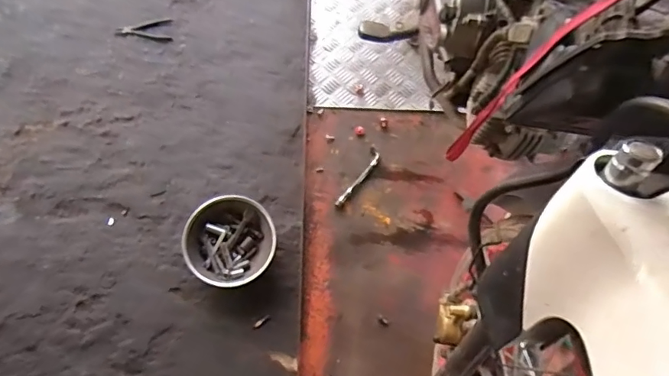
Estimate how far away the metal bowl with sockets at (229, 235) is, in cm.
139.1
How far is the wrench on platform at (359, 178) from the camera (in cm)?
103.7
